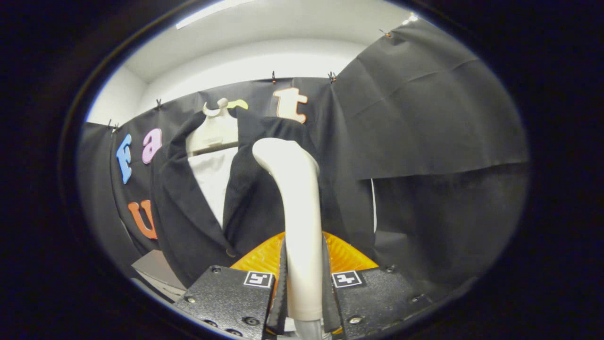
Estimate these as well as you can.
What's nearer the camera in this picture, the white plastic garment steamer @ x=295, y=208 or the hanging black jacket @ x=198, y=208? the white plastic garment steamer
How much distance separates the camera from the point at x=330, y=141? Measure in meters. 0.894 m
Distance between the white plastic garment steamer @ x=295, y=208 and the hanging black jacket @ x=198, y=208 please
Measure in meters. 0.212 m
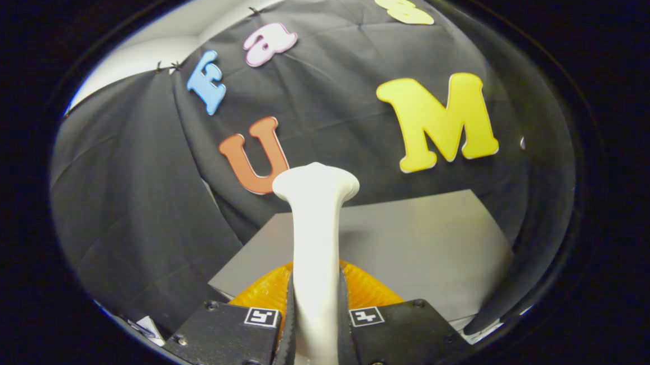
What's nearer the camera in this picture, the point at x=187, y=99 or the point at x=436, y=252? the point at x=436, y=252
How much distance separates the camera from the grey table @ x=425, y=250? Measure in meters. 0.201 m
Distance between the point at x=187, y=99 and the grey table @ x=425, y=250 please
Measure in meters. 1.007 m
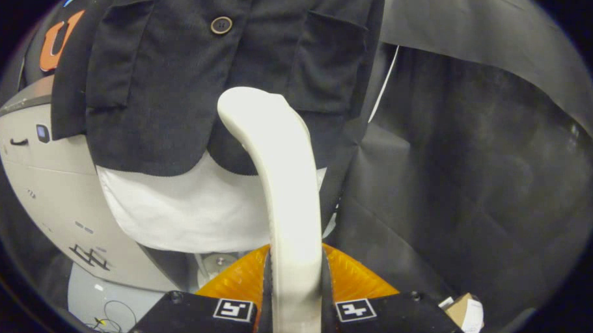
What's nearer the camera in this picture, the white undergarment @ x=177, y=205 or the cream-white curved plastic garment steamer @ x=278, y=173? the cream-white curved plastic garment steamer
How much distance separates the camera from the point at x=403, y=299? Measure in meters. 0.061 m
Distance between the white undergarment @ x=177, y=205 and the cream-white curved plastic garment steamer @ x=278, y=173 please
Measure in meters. 0.202 m
